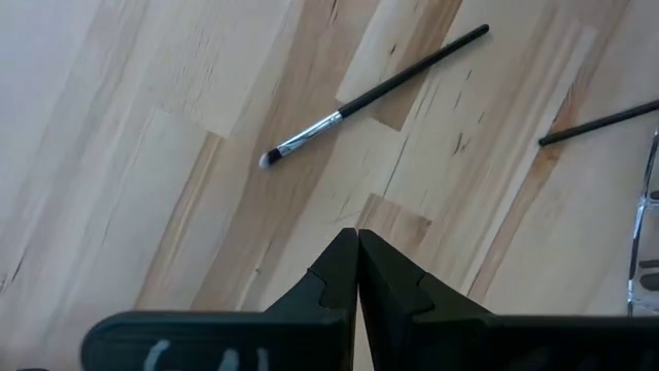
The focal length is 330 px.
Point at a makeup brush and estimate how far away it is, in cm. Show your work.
Location: (351, 107)
Edge pixels: (259, 164), (486, 25)
Span in the image = √((486 - 259)² + (164 - 25)²) = 266 px
True span ≈ 15.7 cm
Depth = focal length · true span / span in the image = 330 · 15.7 / 266 = 19.5 cm
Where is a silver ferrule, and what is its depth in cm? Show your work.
Location: (312, 132)
Edge pixels: (279, 152), (340, 115)
Span in the image = √((340 - 279)² + (152 - 115)²) = 71 px
True span ≈ 4.1 cm
Depth = focal length · true span / span in the image = 330 · 4.1 / 71 = 19.1 cm
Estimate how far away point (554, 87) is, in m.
0.208
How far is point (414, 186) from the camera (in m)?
0.204
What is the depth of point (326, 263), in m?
0.078
